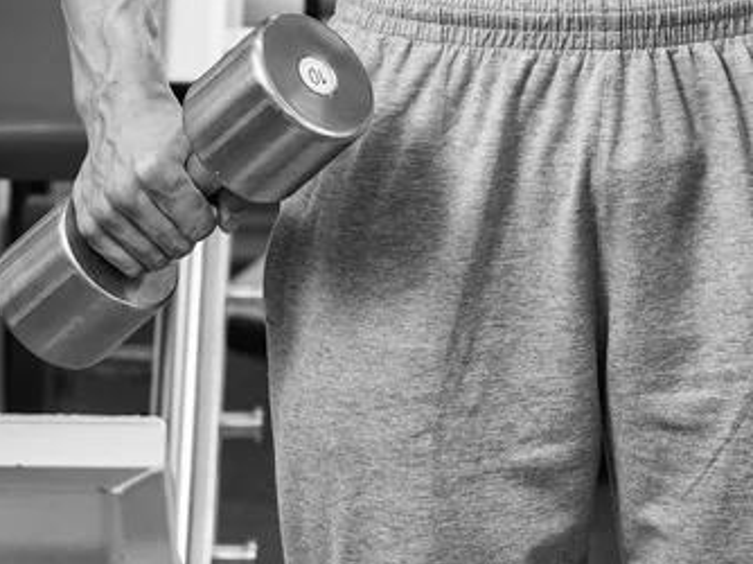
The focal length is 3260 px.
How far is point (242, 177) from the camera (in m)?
1.96
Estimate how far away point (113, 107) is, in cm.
207.7
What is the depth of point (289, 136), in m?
1.93
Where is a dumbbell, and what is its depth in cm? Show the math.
Pixel: (231, 150)
Edge pixels: (19, 339), (348, 46)
Size in the image = √((348 - 19)² + (339 - 46)²) = 441 px
Real size ≈ 26.5 cm
Depth = focal length × real size / size in the image = 3260 × 26.5 / 441 = 195.9 cm
